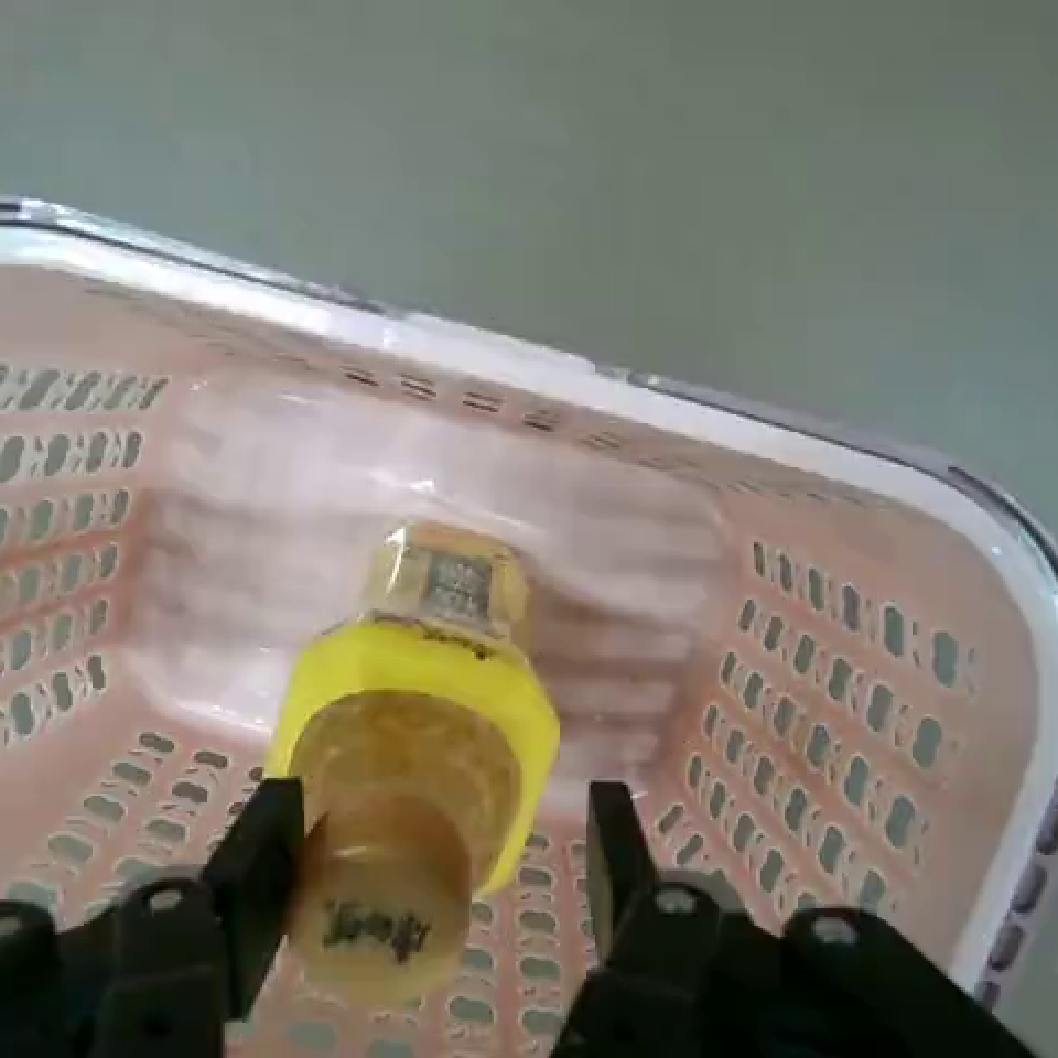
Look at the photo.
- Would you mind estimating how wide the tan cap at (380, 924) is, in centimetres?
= 2.8
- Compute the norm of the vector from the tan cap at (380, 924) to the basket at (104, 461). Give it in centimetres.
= 22.0
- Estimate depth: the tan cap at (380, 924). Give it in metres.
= 0.134
